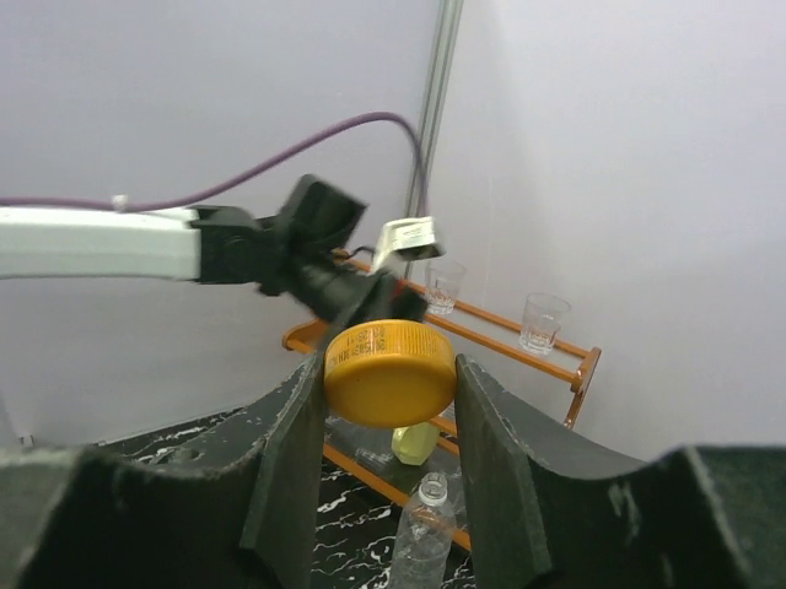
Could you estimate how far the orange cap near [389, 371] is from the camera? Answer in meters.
Its depth is about 0.125 meters.
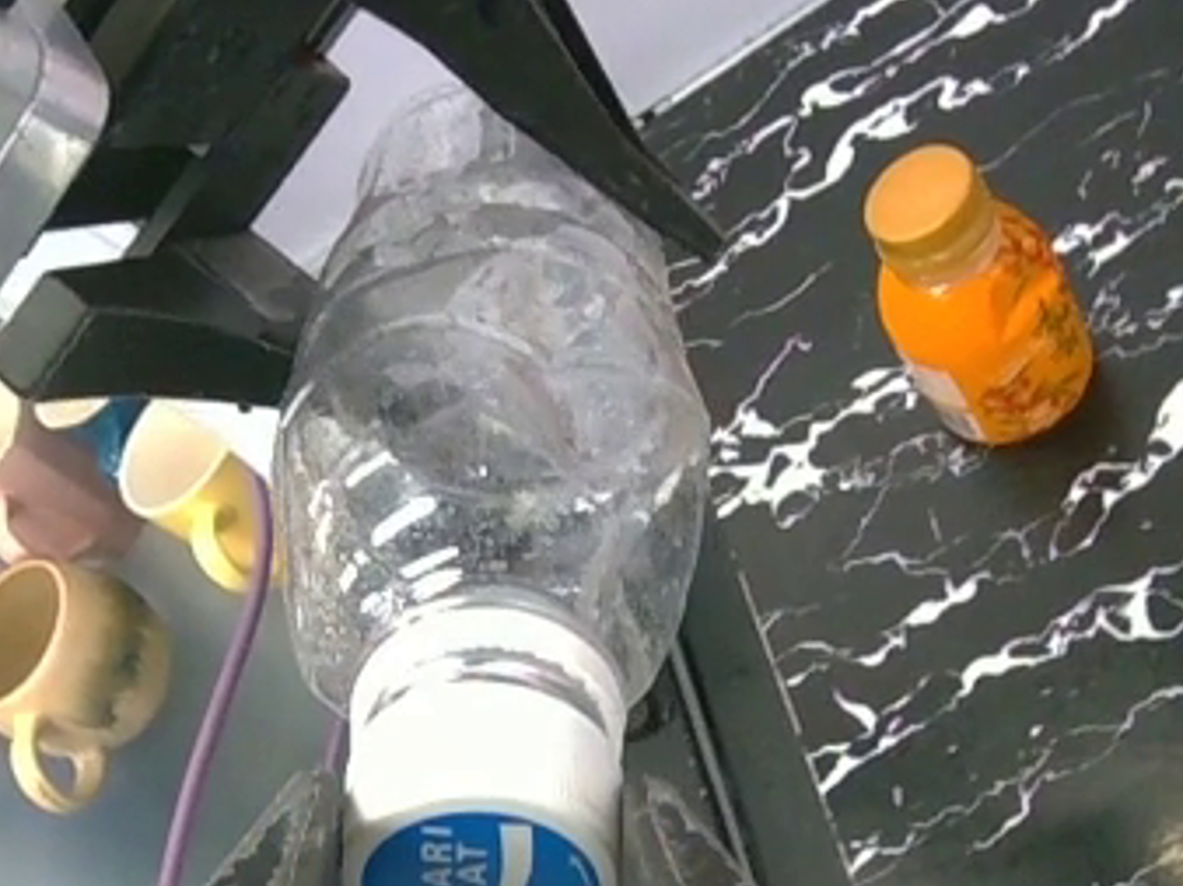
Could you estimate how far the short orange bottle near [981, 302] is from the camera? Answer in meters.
Its depth is about 0.477 meters.
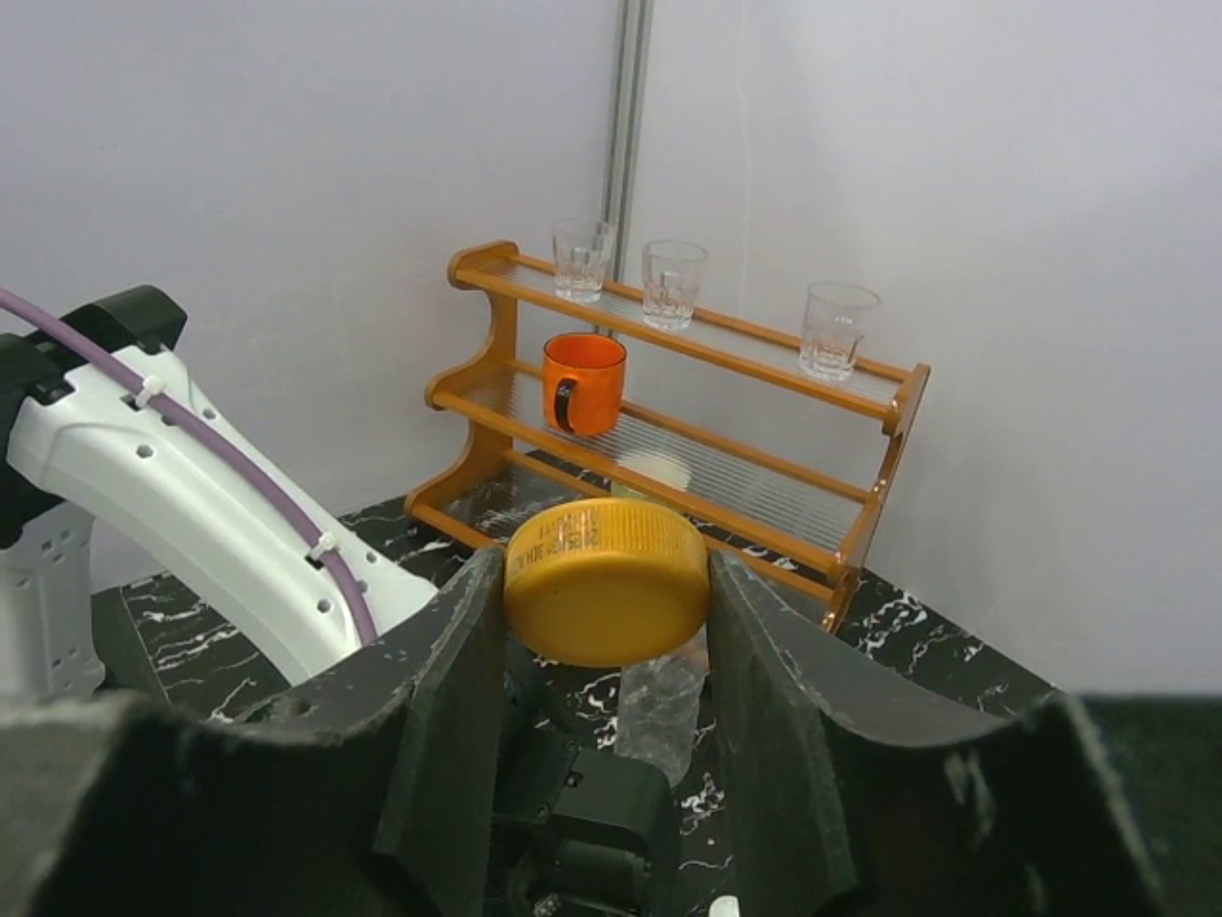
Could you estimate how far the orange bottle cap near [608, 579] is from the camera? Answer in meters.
Its depth is about 0.124 meters.
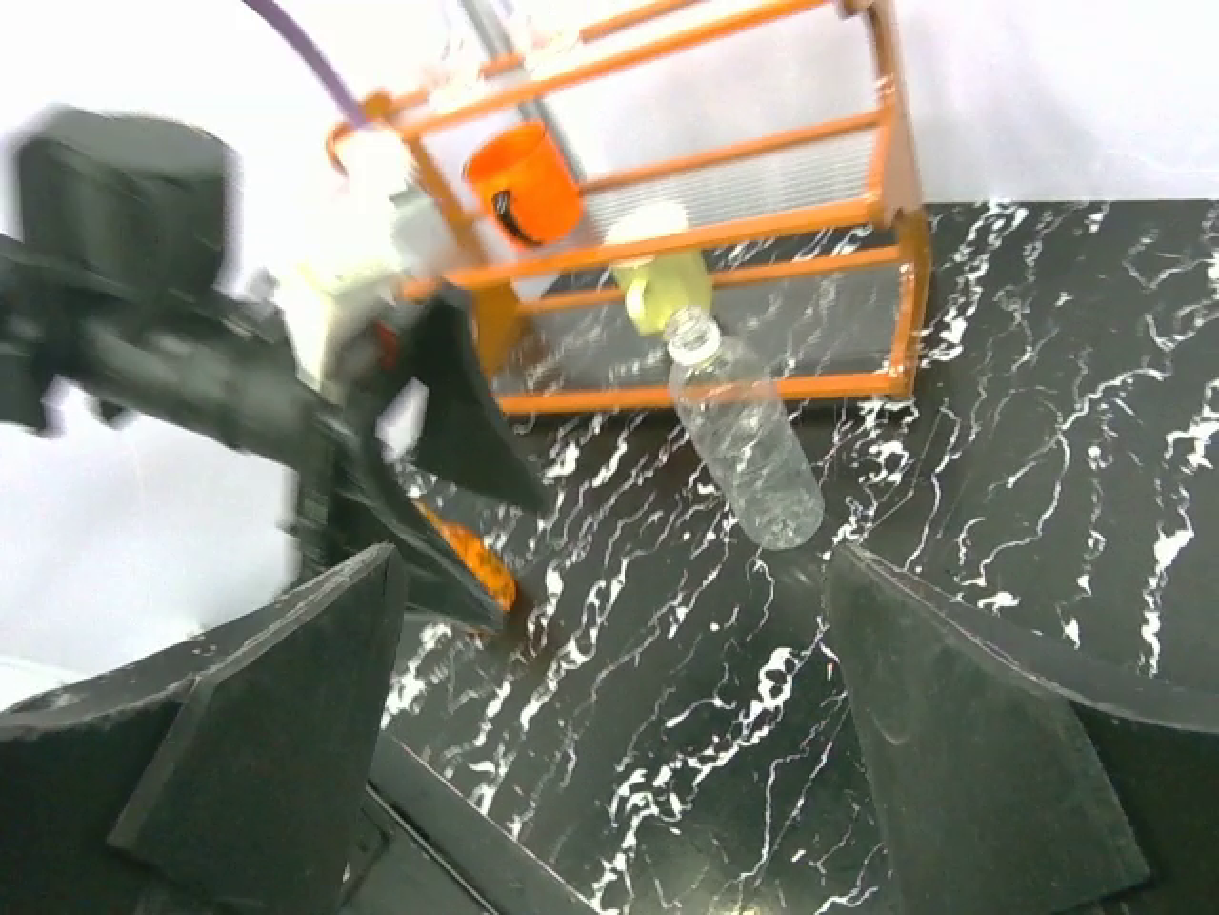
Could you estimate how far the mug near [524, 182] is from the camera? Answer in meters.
Its depth is about 0.643 meters.
